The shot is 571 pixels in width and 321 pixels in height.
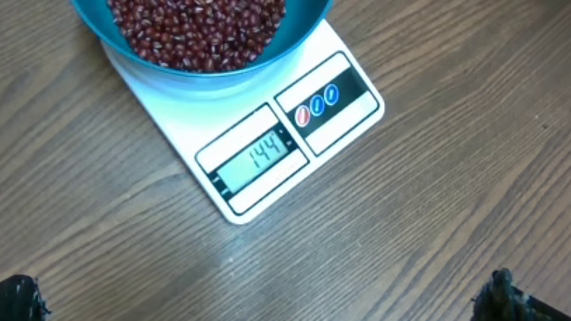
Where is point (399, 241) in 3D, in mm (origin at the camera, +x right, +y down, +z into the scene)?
(87, 63, 359)

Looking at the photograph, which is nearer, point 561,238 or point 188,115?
point 188,115

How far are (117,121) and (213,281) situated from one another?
0.138m

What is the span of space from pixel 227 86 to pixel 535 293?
0.955 feet

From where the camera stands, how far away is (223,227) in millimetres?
336

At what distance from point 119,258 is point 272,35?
191 mm

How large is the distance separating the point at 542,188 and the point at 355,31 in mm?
204

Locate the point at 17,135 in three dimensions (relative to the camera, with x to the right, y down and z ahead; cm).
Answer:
(-19.5, -1.8, 32.0)

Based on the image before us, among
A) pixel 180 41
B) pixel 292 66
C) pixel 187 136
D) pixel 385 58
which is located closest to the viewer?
pixel 180 41

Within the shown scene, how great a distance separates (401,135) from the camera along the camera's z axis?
0.373m

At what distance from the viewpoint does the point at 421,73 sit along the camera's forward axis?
1.264 feet

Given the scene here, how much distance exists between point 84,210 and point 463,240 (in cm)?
28.9

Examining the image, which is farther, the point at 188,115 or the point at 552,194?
the point at 552,194

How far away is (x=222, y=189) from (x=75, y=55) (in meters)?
0.154

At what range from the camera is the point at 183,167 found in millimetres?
338

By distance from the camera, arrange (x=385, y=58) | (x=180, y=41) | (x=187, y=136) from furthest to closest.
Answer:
(x=385, y=58), (x=187, y=136), (x=180, y=41)

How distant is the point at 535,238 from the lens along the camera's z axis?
380 millimetres

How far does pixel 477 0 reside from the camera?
0.407 m

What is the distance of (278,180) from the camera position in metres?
0.333

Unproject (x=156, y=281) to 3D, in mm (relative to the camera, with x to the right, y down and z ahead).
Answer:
(-92, 85, 322)

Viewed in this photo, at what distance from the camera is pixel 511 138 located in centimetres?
39.1

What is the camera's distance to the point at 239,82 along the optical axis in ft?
1.017

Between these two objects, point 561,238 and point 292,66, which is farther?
point 561,238
